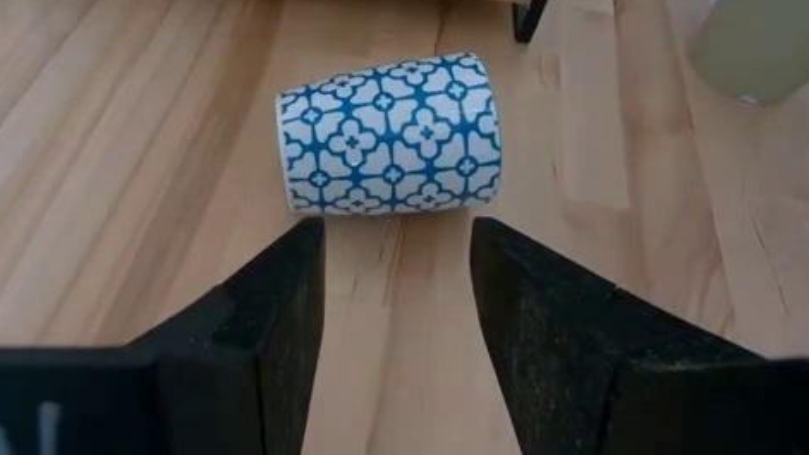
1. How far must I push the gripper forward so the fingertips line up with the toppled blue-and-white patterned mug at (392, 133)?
15.6 cm
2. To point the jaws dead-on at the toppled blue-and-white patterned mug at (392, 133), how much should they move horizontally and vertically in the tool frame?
0.6 cm to the right, then 2.7 cm down
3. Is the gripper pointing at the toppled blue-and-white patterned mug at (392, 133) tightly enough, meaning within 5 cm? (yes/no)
yes
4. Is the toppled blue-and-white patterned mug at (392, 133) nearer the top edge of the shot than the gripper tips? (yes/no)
yes
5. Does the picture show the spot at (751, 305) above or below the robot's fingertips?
below
